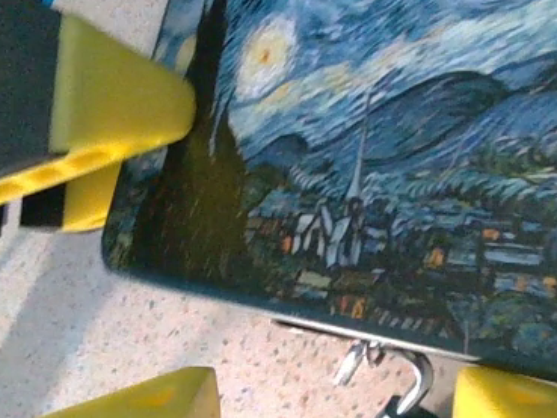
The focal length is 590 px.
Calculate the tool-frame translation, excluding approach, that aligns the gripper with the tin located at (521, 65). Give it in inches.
Right 1.2 inches / up 1.8 inches.
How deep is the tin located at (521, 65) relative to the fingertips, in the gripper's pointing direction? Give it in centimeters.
2.4 centimeters.
